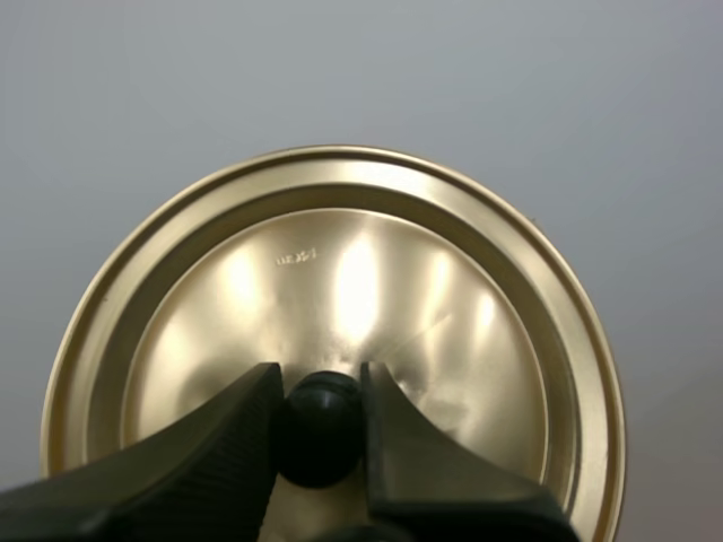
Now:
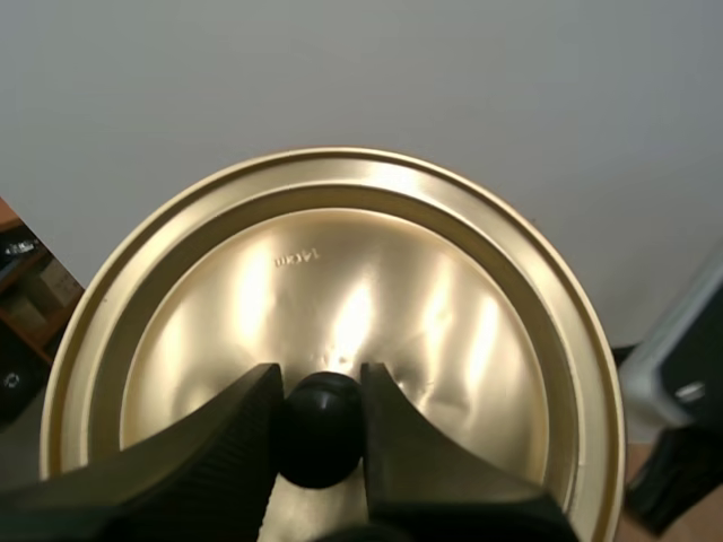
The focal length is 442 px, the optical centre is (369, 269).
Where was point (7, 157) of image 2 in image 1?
out of view
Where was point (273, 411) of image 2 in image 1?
on the gripper
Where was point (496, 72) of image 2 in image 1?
hidden
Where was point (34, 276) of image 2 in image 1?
out of view
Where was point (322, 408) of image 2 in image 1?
moved
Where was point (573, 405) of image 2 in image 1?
moved
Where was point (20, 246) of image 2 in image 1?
out of view
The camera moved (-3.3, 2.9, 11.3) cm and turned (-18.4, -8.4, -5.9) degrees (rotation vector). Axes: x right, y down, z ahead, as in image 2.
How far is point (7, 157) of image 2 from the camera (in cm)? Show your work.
Same point in image 1: out of view, so can't triangulate
Depth ≈ 38.3 cm
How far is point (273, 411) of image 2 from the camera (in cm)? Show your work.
Same point in image 1: it moves with the camera, so can't triangulate
Depth ≈ 11.7 cm
